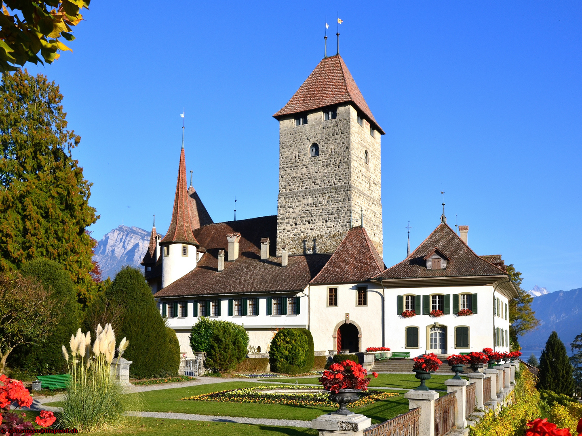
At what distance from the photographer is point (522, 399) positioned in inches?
798

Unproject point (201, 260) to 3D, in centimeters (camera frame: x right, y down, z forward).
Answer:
(-695, 331, 4693)

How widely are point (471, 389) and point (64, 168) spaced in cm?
2566

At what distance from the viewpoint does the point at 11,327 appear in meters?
19.3

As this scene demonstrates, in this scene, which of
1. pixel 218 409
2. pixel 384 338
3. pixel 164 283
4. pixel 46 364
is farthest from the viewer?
pixel 164 283

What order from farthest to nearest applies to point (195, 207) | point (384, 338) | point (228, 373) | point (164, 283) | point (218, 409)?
point (195, 207), point (164, 283), point (384, 338), point (228, 373), point (218, 409)

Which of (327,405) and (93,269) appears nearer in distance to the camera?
(327,405)

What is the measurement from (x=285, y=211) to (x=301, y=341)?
18159 mm

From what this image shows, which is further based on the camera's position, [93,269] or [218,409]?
[93,269]

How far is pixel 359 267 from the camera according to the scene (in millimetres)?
36864

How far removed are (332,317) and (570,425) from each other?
76.3ft

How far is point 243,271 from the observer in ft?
139

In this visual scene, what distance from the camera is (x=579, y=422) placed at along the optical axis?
4.56m

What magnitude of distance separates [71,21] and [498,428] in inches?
427

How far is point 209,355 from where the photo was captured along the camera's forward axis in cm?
2843

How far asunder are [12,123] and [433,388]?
25524 mm

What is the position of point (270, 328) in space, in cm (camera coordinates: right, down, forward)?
(-128, 706, 3857)

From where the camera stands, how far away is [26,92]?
3291 cm

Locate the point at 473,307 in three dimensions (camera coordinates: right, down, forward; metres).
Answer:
(9.81, 4.84, 32.44)

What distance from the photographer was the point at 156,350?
24968 mm

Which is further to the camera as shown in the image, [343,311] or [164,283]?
[164,283]

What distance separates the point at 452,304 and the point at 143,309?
16.8m

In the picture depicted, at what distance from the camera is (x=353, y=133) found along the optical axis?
44.7 metres
